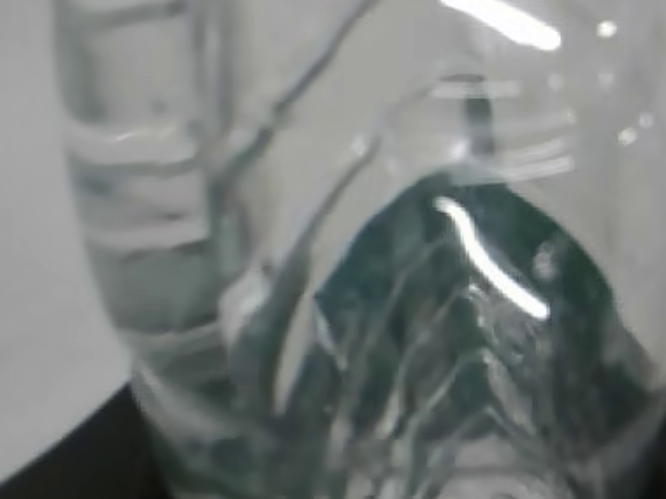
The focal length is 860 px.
Judging by eye, the point at (132, 477) is 0.08 m from the camera.
The point at (60, 285) is at a depth of 0.30 m.
The point at (21, 262) appears at a camera distance of 0.28 m.
The distance between the lens and the point at (651, 466) is 0.08 m.
